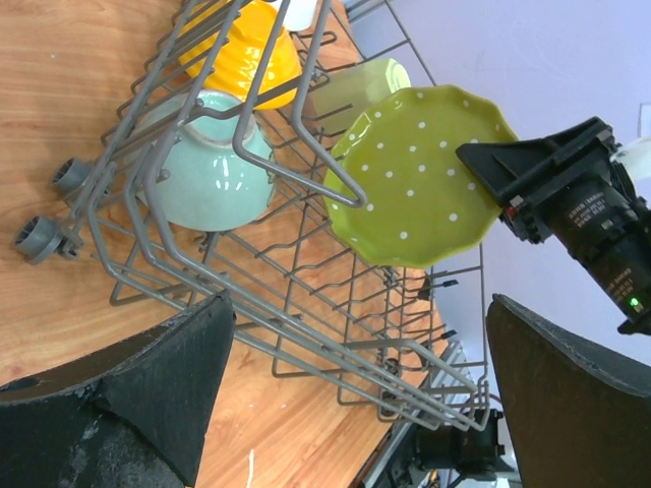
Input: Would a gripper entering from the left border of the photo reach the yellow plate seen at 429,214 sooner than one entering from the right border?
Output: no
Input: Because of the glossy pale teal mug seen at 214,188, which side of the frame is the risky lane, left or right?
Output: left
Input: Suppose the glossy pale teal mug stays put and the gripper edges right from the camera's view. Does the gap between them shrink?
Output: no
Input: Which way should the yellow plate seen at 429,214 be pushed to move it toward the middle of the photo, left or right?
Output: left
